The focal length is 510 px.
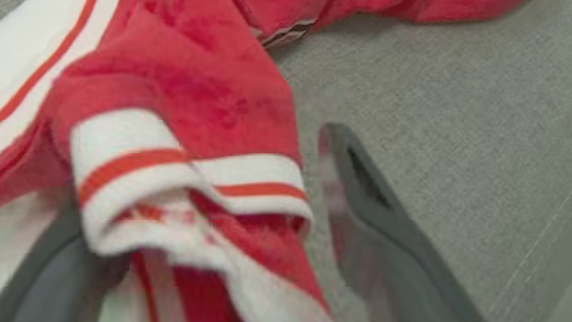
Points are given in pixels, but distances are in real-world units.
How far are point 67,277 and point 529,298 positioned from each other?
7.25 inches

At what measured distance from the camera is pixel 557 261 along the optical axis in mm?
222

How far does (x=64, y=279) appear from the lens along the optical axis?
0.234ft

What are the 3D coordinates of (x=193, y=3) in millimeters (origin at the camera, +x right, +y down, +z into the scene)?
(-26, -45, 139)

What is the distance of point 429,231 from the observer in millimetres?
200

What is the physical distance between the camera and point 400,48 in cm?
24.5

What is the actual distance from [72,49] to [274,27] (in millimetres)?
80

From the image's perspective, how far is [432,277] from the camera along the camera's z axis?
0.08 metres

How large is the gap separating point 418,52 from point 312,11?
0.217ft

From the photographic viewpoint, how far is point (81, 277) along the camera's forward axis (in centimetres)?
7.3

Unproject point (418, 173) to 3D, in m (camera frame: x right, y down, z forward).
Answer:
(0.051, 0.004, 0.211)

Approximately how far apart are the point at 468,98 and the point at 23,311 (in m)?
0.22

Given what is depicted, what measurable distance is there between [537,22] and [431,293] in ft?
0.87

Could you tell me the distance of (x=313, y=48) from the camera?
0.742ft

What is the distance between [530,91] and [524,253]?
89 millimetres

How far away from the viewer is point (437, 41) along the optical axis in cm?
25.6

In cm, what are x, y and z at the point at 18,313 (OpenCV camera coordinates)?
(-3.5, 2.0, 6.5)

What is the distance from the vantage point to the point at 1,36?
0.14m
